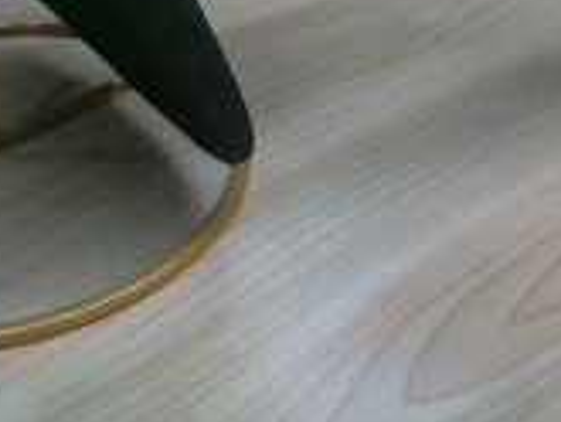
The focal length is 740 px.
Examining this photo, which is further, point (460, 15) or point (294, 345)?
point (460, 15)

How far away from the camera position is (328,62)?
282 millimetres

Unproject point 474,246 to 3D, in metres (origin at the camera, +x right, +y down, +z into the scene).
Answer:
(0.054, 0.010, 0.210)

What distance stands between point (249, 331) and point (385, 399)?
0.119 feet

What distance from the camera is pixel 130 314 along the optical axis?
7.27 inches

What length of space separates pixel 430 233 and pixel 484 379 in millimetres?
50

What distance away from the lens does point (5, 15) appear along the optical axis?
300 mm

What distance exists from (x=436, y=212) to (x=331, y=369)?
67mm

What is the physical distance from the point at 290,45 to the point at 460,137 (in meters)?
0.08

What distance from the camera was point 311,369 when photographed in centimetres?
17.5

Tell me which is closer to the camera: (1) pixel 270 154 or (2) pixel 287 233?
(2) pixel 287 233

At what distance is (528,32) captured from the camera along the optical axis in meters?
0.31

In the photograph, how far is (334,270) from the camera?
0.20m

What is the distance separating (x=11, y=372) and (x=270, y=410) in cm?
6.0

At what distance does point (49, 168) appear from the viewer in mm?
225

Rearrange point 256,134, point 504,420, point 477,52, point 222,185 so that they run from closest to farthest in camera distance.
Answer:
point 504,420 → point 222,185 → point 256,134 → point 477,52

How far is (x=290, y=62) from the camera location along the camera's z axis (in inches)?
11.06

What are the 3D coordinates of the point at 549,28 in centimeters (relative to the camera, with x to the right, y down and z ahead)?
(11.4, -7.7, 31.4)

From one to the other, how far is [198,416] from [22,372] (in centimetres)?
4.3

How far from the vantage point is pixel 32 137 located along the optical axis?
23.6 cm

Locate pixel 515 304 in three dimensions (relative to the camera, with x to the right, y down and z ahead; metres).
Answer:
(0.061, 0.024, 0.194)

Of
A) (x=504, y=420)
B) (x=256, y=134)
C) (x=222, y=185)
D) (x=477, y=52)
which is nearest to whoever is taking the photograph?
(x=504, y=420)

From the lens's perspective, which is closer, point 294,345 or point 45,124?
point 294,345
